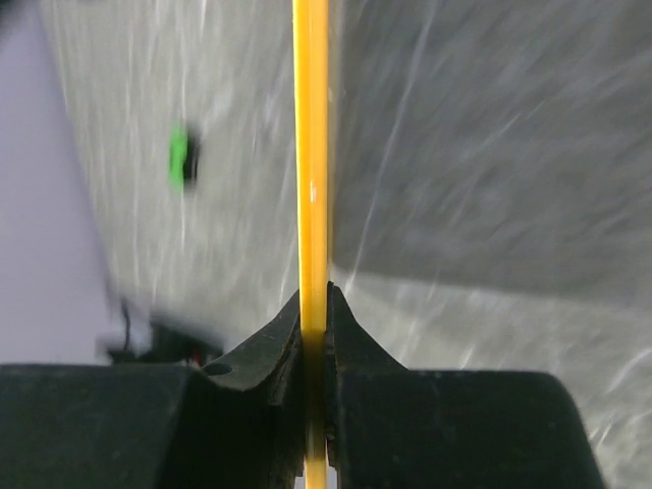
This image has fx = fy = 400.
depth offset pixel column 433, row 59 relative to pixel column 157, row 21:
-18.8 centimetres
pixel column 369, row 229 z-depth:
36.3 centimetres
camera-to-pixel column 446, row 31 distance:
27.5 centimetres
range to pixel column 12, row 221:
69.2 centimetres
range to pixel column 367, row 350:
8.5 centimetres
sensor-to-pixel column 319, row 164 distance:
9.1 centimetres
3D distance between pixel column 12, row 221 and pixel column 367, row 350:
83.5 centimetres
